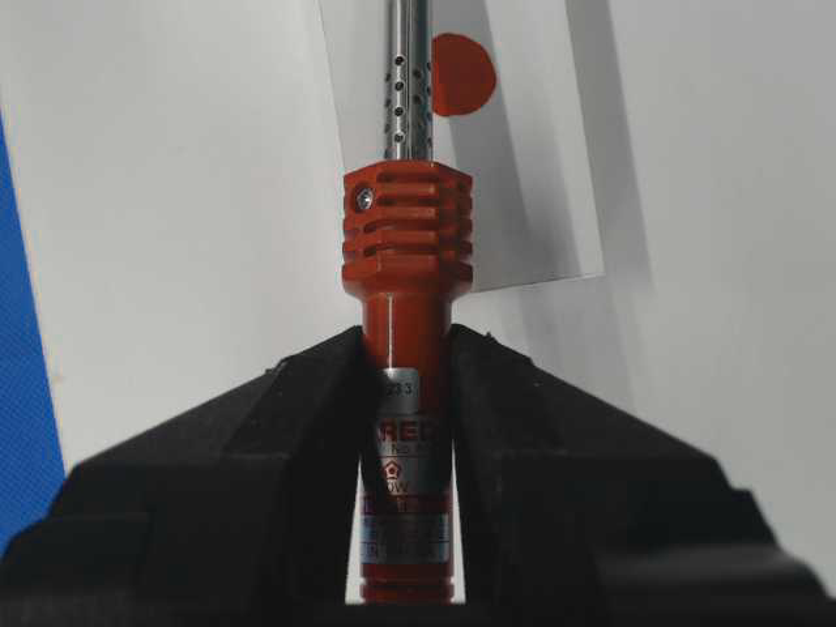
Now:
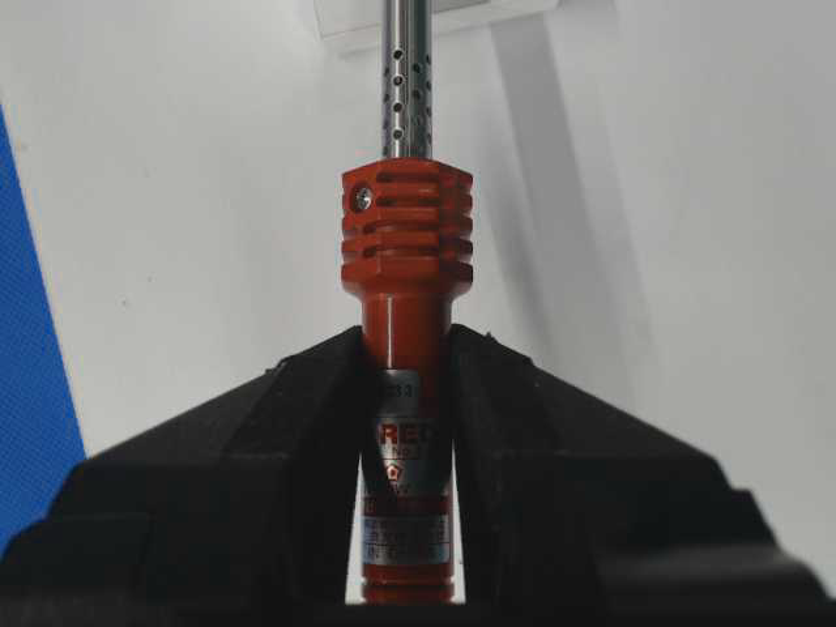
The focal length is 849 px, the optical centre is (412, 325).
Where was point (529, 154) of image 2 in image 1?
hidden
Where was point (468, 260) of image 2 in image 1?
on the gripper
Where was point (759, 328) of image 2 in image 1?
hidden
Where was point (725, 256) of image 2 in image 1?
hidden
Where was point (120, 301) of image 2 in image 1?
hidden
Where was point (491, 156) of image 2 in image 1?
hidden
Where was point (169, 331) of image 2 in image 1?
hidden
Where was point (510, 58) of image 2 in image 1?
[548, 314]
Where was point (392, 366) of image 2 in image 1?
moved
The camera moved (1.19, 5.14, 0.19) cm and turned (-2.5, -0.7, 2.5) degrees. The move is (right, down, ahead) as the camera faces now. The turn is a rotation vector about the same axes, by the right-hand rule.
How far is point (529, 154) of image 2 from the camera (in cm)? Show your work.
Match in image 1: hidden, so can't triangulate
Depth by eye ~ 20.6 cm
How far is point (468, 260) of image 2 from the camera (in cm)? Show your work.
Match in image 1: it moves with the camera, so can't triangulate
Depth by eye ~ 15.5 cm
